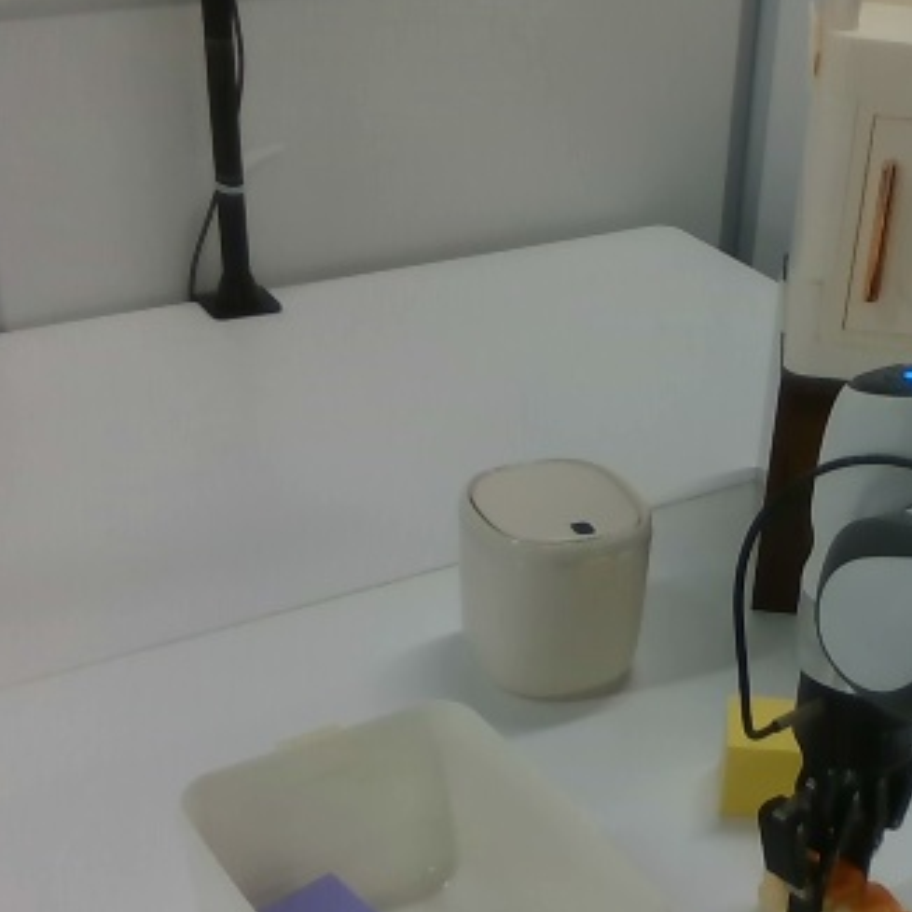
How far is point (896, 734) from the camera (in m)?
0.978
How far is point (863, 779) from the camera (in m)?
1.023
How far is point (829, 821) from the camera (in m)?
1.016
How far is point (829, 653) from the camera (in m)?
0.828
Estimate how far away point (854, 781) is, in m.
1.016
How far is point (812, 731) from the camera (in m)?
0.987
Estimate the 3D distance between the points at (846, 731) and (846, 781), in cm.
4.8
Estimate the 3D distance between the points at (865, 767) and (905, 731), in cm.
3.1
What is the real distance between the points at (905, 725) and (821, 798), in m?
0.066
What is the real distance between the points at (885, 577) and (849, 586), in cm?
2.1
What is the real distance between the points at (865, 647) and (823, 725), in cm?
18.2
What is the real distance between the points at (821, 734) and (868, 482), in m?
0.164
